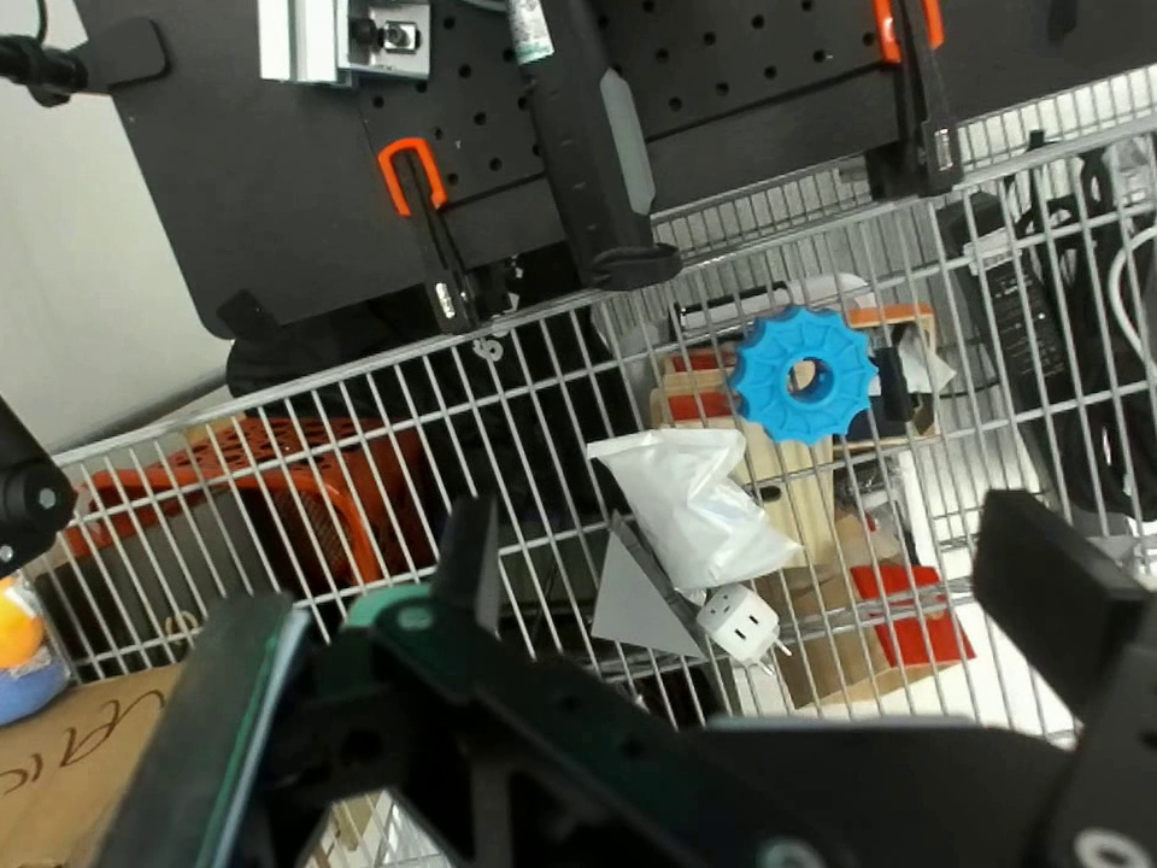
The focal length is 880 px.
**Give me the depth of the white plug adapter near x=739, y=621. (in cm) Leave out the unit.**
59.2

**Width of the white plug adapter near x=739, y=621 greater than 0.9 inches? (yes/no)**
Yes

